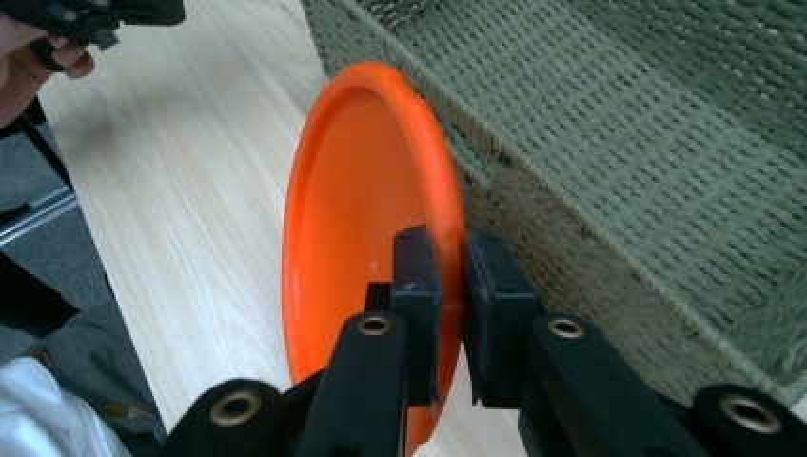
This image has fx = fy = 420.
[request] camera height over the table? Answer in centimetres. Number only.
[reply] 29.0
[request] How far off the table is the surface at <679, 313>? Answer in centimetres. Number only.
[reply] 11.6
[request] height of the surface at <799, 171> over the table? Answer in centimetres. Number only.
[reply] 0.0
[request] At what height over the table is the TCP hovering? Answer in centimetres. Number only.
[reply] 18.5
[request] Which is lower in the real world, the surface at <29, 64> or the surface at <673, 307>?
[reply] surface at <29, 64>
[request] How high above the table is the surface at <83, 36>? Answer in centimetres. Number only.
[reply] 12.2
